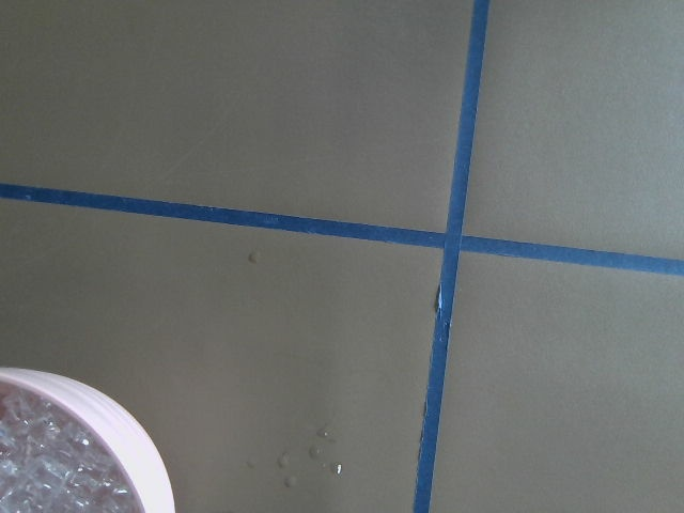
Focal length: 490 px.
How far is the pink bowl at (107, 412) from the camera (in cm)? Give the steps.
Actual size ≈ 10.1 cm
Edge pixels: (36, 371), (172, 495)
Apparent size = √((172 − 36)² + (495 − 371)²) = 184 px
Distance from the camera = focal length × actual size / apparent size = 490 × 10.1 / 184 = 26.9 cm
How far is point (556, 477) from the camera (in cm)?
32.1
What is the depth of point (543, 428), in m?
0.321
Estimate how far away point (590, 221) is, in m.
0.322
